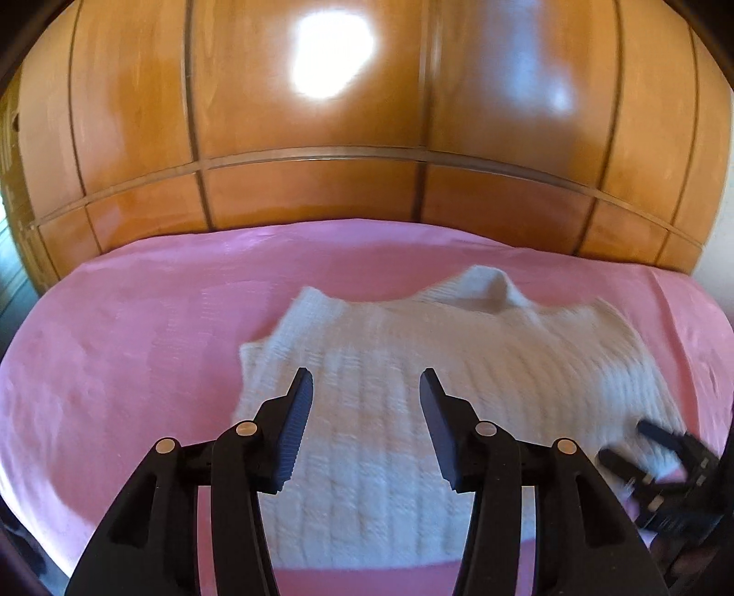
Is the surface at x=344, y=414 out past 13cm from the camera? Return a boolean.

true

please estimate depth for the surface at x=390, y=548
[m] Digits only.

0.131

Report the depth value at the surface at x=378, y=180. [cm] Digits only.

44.6

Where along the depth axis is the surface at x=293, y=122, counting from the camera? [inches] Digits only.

14.7

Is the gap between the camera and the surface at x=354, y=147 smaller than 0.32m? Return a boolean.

false

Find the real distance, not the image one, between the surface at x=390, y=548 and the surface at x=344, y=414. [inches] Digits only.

4.2

